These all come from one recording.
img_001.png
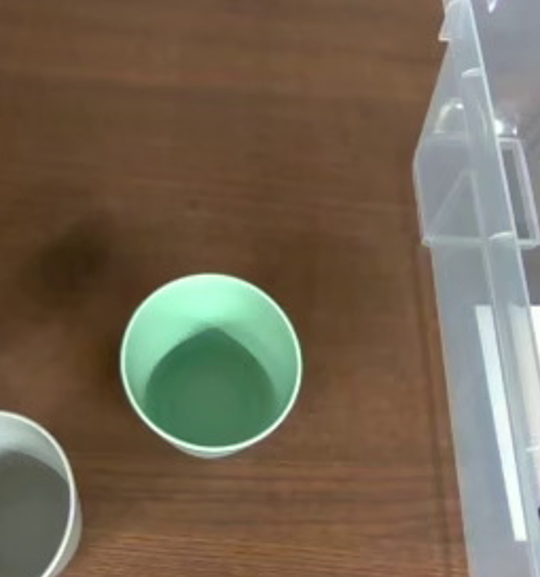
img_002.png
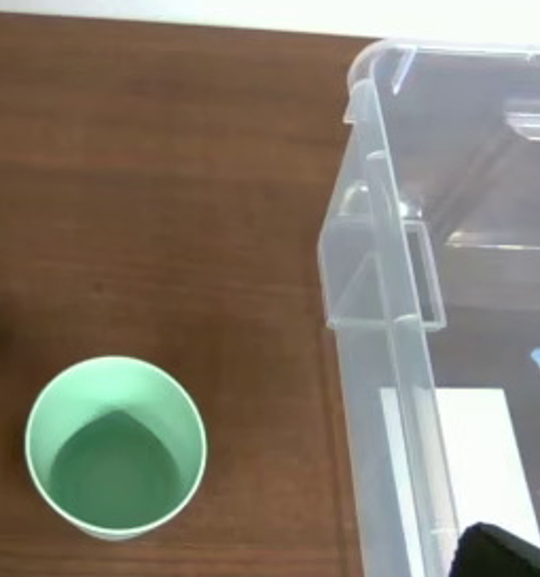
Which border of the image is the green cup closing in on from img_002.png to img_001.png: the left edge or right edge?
Right edge
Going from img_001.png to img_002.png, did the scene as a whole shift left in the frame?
Yes
